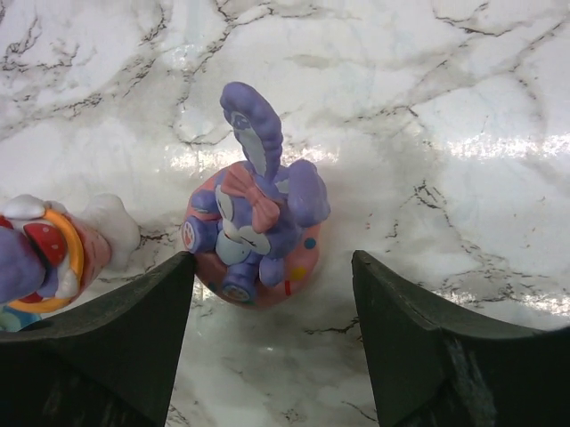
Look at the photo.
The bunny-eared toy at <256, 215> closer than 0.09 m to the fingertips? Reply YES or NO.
YES
